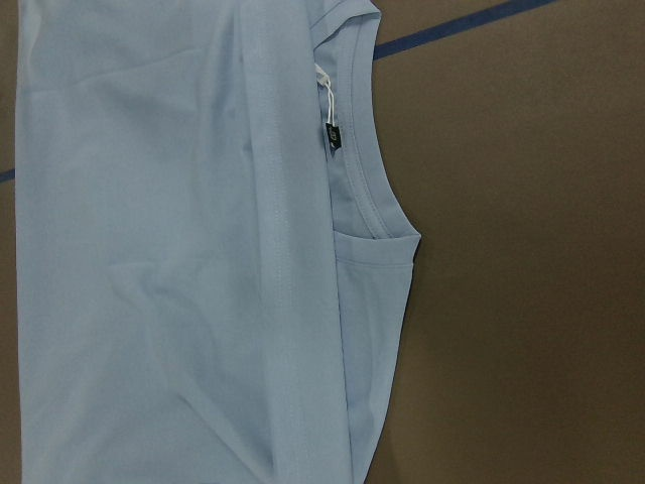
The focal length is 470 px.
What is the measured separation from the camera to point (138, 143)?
0.390 meters

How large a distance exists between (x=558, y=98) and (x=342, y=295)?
0.180m

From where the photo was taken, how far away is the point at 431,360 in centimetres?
28.3

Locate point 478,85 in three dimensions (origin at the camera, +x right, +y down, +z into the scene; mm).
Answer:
(98, -99, 296)

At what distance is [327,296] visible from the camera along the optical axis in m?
0.309

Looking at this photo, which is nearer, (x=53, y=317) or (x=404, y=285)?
(x=404, y=285)

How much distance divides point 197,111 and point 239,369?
20.4cm

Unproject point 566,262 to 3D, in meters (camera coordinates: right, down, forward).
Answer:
(0.138, 0.013, 0.265)

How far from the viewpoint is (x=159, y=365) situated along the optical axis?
349 mm

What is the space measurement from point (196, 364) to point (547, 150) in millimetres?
275

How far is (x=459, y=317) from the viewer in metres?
0.281

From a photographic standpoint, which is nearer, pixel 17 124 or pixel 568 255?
pixel 568 255

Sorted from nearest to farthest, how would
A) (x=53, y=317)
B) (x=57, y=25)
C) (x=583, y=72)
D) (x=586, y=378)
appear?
1. (x=586, y=378)
2. (x=583, y=72)
3. (x=53, y=317)
4. (x=57, y=25)

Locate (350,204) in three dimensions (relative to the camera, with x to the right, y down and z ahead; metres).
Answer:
(0.018, -0.025, 0.317)

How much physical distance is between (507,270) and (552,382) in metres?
0.066

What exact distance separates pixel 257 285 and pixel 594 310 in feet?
0.690

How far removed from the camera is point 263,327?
32.2cm

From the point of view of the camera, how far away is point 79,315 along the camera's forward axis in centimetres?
38.7

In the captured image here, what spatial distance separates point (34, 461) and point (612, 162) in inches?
18.76

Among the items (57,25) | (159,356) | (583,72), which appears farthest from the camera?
(57,25)

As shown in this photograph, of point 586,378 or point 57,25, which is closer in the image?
point 586,378

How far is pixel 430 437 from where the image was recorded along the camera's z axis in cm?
27.8

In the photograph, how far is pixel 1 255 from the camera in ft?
1.423
